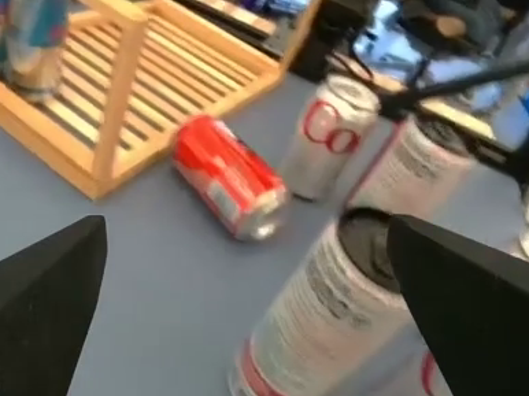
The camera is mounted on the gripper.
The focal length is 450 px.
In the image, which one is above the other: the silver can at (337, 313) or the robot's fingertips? The robot's fingertips.
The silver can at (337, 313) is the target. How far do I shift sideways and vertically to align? 50 mm to the right, then 83 mm down.
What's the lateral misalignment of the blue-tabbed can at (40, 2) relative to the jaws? 149 mm to the left.
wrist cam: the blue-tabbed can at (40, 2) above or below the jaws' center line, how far 52 mm up.
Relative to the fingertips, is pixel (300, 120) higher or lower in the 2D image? Higher.
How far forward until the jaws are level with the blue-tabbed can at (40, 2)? 289 mm.
